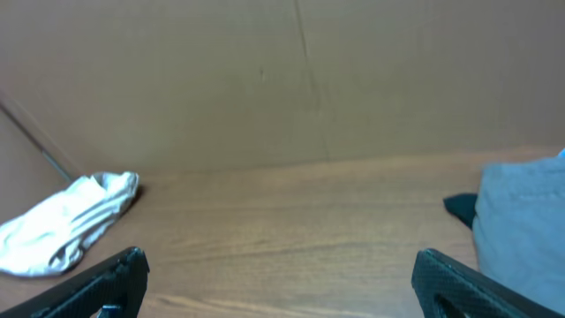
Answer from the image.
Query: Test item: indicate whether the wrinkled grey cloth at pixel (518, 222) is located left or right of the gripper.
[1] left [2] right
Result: 2
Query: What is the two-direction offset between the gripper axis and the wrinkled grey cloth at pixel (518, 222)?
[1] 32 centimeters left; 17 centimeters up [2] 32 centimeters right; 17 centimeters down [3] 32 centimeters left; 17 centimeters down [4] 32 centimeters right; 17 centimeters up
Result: 2
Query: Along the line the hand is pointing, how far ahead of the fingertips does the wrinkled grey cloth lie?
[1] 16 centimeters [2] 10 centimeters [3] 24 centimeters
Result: 3
